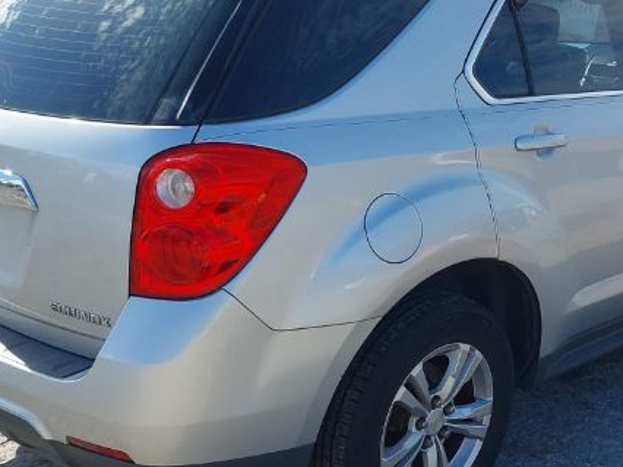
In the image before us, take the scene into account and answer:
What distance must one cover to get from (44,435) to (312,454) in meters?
0.71

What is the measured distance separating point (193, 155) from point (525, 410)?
2.17m

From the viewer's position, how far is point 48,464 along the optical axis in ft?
12.2

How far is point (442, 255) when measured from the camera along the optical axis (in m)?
2.94

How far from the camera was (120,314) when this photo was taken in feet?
8.66

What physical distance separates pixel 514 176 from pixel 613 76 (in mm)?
809

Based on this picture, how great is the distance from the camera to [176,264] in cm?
257

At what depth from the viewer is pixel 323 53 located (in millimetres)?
2846

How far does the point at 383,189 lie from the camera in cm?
282

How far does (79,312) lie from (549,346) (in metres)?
1.66

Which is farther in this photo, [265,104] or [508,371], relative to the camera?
[508,371]

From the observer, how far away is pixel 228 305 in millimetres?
2566

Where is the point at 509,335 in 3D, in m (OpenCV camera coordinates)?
(0.70, 0.36, 3.58)

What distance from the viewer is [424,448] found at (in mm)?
3178

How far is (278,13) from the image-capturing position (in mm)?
2791

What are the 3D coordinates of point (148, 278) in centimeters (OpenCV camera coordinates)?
(-40, 11, 259)

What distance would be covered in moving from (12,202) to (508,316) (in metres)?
1.65

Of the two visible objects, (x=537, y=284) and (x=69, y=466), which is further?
(x=537, y=284)

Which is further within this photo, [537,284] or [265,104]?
[537,284]

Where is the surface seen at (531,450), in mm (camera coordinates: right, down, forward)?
(834, 823, 3822)

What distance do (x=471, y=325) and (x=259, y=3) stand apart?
114cm
